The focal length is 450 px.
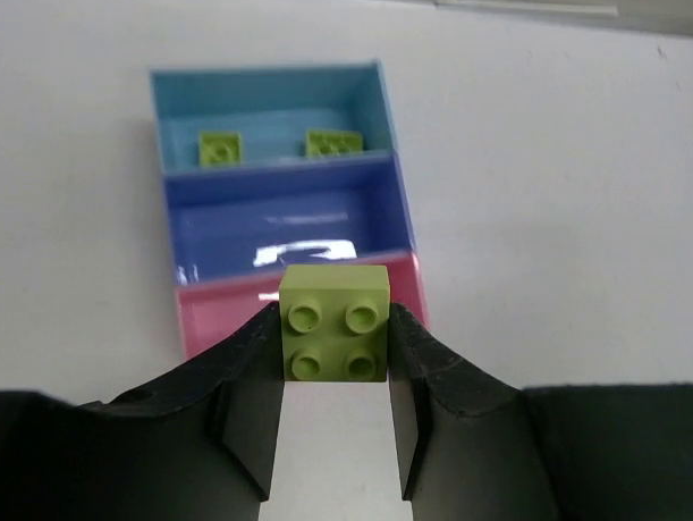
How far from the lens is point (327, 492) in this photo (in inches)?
13.95

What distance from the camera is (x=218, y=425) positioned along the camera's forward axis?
72 millimetres

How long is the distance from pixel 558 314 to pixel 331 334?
36.1 cm

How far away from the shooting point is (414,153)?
0.41m

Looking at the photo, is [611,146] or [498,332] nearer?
[498,332]

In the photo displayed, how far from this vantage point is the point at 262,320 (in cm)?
12.5

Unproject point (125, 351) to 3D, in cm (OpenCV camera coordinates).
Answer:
(-16.8, 6.9, 33.6)

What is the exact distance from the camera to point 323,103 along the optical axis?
38.6 centimetres

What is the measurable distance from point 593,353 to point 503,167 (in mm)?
203

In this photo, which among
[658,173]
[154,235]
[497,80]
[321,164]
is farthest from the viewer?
[658,173]

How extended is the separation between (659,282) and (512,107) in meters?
0.24

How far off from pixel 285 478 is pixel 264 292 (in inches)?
5.83

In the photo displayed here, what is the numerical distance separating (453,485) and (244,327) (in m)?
0.07

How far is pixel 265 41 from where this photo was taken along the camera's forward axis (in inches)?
15.59

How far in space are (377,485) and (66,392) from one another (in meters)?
0.25

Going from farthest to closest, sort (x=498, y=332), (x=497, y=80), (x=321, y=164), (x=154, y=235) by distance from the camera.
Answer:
(x=497, y=80) > (x=498, y=332) > (x=154, y=235) > (x=321, y=164)

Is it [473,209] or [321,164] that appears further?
[473,209]

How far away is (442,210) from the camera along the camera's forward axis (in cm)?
41.2

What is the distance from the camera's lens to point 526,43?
462 millimetres

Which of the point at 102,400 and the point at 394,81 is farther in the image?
the point at 394,81

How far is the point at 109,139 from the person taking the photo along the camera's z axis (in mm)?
355

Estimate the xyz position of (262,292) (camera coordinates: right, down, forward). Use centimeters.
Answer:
(-6.8, 2.6, 35.9)

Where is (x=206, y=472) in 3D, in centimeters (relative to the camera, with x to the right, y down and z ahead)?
(-2.1, 3.2, 6.7)
